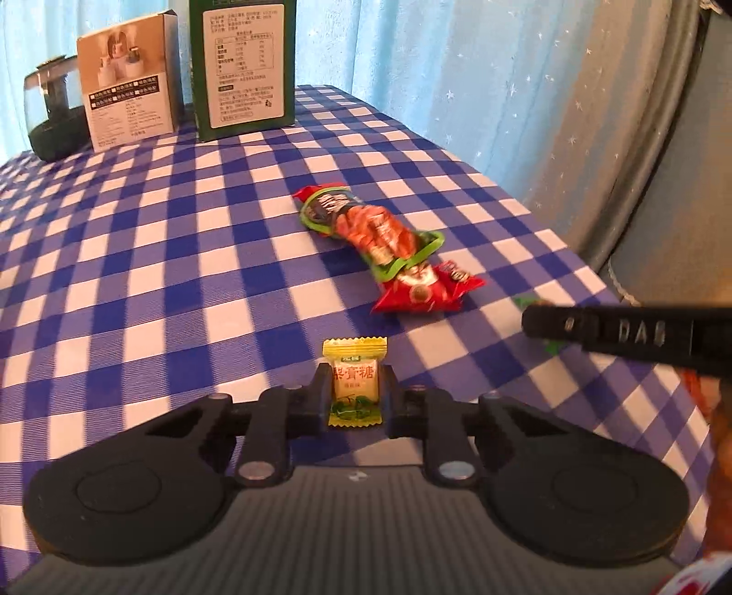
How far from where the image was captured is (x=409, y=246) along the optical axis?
19.6 centimetres

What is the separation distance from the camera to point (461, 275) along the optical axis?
0.686 ft

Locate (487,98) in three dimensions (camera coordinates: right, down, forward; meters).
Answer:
(0.317, -0.463, 0.688)

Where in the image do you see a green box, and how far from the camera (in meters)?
[245,64], 0.326 meters

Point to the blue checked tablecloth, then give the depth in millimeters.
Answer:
(183,256), 230 millimeters

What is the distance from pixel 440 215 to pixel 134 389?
0.890 ft

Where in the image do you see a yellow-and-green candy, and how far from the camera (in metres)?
[355, 382], 0.144 metres

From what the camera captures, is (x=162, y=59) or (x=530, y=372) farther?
(x=162, y=59)

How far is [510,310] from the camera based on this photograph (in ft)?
0.726

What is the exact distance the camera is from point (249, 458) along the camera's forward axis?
2.49 inches

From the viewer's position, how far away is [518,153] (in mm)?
862

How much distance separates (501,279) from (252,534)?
0.241 meters

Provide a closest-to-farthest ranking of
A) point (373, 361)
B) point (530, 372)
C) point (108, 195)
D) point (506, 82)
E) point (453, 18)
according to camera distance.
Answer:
1. point (373, 361)
2. point (530, 372)
3. point (108, 195)
4. point (453, 18)
5. point (506, 82)

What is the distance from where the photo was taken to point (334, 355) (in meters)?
0.156

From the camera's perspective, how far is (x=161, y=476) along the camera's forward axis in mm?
52

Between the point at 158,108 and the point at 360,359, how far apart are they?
0.459m

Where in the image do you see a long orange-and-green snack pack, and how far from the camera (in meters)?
[366,231], 0.200 meters

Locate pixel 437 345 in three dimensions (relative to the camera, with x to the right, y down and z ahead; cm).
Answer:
(4.8, 3.3, 19.7)

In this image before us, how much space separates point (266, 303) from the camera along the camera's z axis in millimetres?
209

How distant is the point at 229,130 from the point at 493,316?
372 mm

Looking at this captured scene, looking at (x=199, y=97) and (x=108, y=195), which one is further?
(x=199, y=97)

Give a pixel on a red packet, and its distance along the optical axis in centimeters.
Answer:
(423, 291), 19.5 centimeters

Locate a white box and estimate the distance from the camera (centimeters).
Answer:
[131, 80], 32.6 centimeters
